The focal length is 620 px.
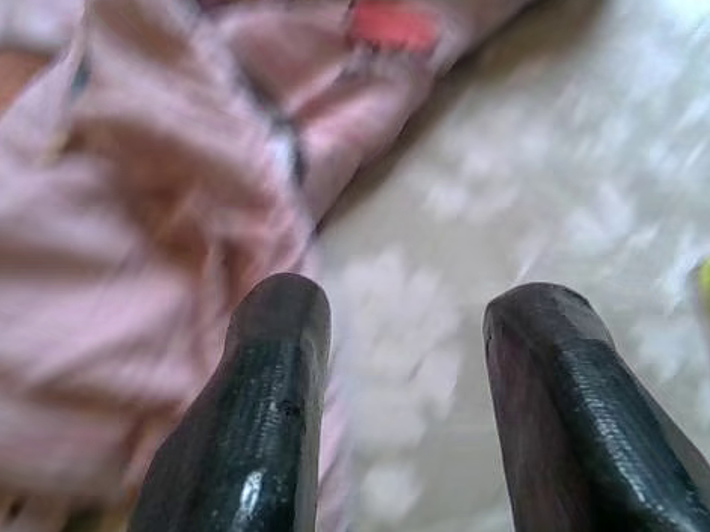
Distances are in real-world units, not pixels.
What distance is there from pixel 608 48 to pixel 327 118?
0.881 ft

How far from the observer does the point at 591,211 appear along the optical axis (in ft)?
1.345

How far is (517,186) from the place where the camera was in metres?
0.414

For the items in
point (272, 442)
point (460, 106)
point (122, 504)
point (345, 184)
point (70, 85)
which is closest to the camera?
point (272, 442)

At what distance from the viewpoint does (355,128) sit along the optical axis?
14.92 inches

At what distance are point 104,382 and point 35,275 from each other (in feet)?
0.191

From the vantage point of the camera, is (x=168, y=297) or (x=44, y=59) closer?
(x=168, y=297)

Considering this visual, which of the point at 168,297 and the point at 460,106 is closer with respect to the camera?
the point at 168,297

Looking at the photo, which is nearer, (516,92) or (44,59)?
(44,59)

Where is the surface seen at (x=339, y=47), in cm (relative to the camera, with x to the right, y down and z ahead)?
(-1.0, -13.9, 38.7)

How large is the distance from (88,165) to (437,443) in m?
0.227

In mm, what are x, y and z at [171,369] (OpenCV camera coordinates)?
(-84, 48, 277)

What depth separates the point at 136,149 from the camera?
0.978 feet

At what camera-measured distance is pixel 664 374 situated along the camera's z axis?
0.352 meters

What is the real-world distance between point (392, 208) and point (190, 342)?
0.537 ft

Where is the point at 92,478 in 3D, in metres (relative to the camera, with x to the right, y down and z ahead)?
(-0.113, 0.091, 0.259)

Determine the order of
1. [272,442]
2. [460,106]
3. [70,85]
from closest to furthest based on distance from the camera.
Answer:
[272,442], [70,85], [460,106]

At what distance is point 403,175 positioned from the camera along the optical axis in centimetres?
40.6

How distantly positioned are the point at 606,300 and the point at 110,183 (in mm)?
294

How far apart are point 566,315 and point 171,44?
28.1cm

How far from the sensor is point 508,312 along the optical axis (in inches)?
3.77

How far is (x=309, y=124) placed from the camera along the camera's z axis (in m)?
0.374

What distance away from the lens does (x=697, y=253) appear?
401mm
